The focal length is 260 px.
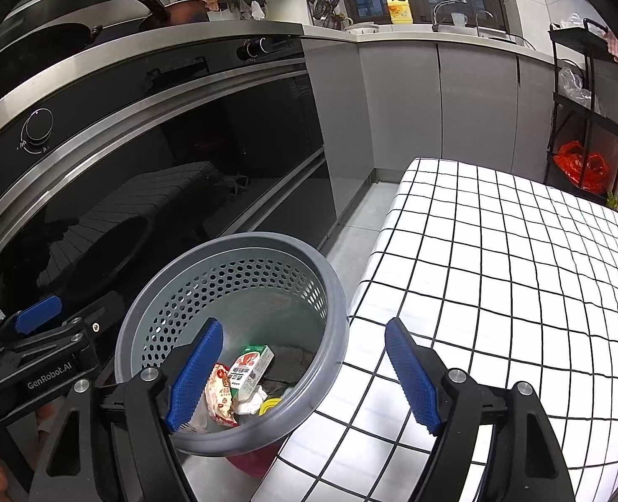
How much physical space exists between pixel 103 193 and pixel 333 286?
332 mm

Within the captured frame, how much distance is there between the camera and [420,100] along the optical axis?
3.012 feet

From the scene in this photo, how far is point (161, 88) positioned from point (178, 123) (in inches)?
2.78

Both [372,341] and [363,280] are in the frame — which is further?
[363,280]

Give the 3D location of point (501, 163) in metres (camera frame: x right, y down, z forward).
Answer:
(0.882, -0.410, 0.880)

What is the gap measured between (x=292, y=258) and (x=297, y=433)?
0.638 feet

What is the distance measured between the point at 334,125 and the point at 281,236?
2.191 ft

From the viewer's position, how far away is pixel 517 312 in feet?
0.620

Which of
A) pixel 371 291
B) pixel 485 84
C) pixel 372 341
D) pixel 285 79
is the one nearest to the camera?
pixel 372 341

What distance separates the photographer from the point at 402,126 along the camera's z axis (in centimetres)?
104.4

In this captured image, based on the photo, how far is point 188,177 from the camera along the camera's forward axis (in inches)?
15.50

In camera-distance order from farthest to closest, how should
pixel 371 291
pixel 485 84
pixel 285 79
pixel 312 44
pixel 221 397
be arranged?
pixel 485 84
pixel 312 44
pixel 285 79
pixel 221 397
pixel 371 291

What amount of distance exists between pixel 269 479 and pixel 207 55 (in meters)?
0.591

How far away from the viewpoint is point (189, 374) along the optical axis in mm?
74

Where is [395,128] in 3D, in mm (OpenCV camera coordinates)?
(411, -580, 1071)

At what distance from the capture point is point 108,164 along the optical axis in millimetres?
263

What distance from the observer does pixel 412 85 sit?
88.7cm

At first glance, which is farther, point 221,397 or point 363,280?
point 221,397

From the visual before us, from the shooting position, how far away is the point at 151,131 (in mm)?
309

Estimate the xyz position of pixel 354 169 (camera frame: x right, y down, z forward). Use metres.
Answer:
(0.195, -0.347, 1.043)

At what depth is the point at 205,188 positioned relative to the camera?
0.432 metres

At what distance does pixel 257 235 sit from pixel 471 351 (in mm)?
275

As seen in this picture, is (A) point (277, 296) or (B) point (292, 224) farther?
(B) point (292, 224)
